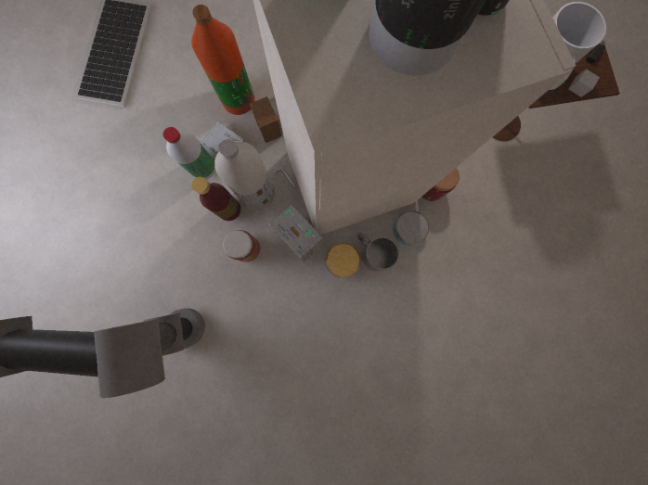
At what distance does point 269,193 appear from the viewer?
0.84 metres

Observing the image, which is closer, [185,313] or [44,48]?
[185,313]

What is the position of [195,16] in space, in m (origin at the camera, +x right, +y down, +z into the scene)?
(-0.232, -0.409, 0.634)

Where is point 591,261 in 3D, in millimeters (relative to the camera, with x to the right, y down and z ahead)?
(684, 47, 911)

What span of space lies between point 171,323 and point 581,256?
990 mm

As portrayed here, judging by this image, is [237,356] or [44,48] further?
[44,48]

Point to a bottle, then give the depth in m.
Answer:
(244, 173), 0.662 m

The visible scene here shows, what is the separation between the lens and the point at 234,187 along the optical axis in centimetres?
70.3

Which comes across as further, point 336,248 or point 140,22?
point 140,22

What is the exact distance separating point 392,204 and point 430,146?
0.37 m

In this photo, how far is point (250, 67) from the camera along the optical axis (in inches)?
37.61

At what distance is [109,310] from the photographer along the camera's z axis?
0.88m

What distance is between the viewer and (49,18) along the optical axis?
3.154 feet

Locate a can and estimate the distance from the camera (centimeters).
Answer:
(410, 228), 87.7 centimeters

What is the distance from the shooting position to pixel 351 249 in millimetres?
869

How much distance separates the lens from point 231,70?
755mm

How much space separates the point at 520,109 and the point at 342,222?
1.485 feet

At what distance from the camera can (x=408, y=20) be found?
27.6cm

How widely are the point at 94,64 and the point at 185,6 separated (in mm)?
290
